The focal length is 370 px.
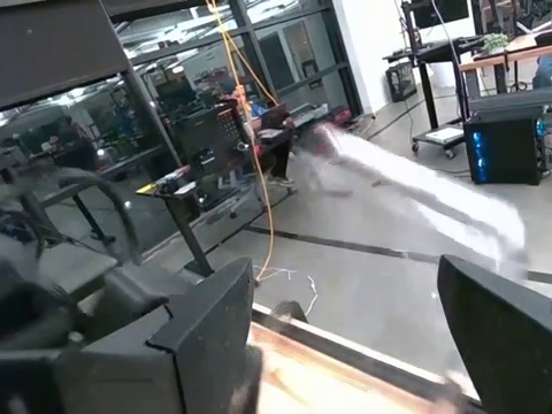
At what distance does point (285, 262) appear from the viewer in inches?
116.06

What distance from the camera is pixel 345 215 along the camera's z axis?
3.281m

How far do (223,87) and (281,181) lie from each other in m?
1.340

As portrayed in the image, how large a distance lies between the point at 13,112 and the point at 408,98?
5.288 meters

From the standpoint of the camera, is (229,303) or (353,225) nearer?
(229,303)

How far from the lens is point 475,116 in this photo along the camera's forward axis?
2.935 m

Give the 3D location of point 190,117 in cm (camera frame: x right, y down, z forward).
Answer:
(-55.9, -59.1, 254.8)

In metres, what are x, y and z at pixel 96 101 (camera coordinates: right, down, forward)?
(-1.718, -1.014, 3.775)

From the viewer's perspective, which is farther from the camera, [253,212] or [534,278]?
[253,212]

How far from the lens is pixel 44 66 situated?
317.3 cm

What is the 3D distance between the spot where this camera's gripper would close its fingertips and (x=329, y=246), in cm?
284.8

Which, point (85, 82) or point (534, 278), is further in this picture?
point (85, 82)

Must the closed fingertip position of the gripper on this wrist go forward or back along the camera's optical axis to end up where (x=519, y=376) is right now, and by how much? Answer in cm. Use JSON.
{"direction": "back", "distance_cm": 4.0}

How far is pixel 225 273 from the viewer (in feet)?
0.306

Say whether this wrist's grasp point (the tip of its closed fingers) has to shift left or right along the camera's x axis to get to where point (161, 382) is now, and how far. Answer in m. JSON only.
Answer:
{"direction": "left", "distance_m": 0.039}

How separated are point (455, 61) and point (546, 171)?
1.256 m

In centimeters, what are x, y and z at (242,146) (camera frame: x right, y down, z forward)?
(-24.1, -44.6, 280.2)

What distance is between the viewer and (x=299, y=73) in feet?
17.612

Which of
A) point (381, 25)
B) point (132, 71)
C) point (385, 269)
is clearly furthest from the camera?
point (381, 25)

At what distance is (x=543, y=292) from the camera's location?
5.633 feet

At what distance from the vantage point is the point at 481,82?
3.272 m

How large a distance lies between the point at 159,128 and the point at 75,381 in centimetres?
416.5

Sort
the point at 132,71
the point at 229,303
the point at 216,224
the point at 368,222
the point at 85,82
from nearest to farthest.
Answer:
the point at 229,303, the point at 368,222, the point at 85,82, the point at 132,71, the point at 216,224

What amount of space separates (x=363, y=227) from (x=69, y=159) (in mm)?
2844

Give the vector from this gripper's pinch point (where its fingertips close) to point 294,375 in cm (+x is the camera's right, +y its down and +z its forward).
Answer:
(1.3, 28.1, 55.5)

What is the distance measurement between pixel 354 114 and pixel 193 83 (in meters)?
2.796

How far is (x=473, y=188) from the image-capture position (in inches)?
115.09
